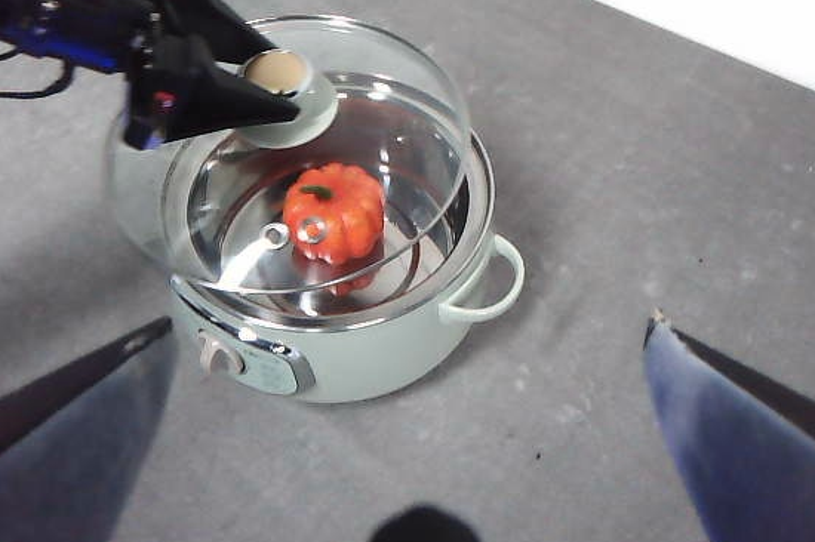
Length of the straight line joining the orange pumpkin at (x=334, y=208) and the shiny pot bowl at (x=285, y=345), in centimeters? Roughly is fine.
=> 11 centimeters.
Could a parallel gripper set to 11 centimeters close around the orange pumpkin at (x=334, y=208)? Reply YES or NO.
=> YES.
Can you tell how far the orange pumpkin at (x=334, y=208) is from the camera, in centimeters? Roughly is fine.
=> 49 centimeters.
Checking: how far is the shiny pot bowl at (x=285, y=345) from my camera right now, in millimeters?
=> 424 millimeters.
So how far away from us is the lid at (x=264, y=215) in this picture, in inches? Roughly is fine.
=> 23 inches.
